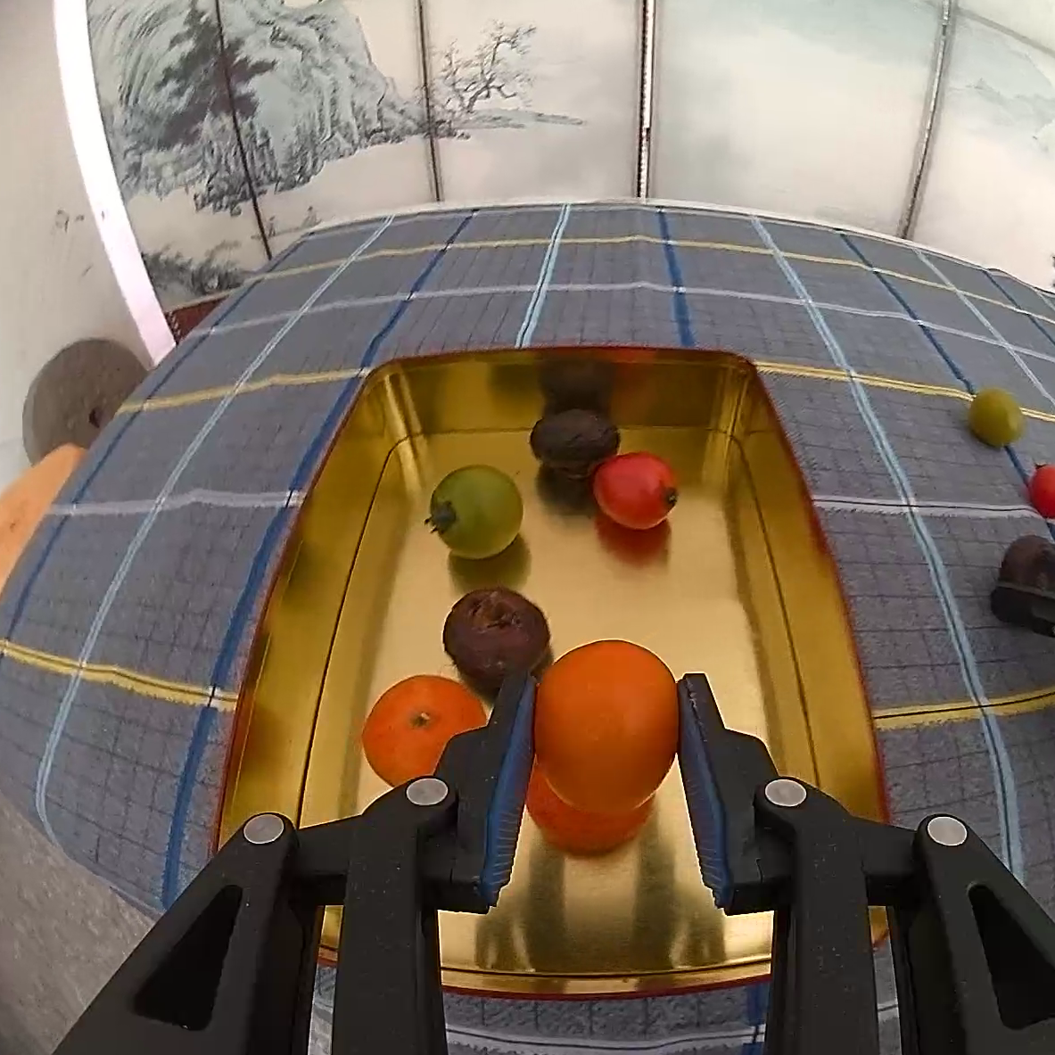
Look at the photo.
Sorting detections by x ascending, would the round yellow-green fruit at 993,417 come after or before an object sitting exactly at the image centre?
After.
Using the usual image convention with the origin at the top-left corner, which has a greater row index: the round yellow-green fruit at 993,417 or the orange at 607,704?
The orange.
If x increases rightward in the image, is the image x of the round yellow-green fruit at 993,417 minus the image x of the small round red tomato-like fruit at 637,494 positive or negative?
Positive.
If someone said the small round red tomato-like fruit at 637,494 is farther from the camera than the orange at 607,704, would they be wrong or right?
Right.
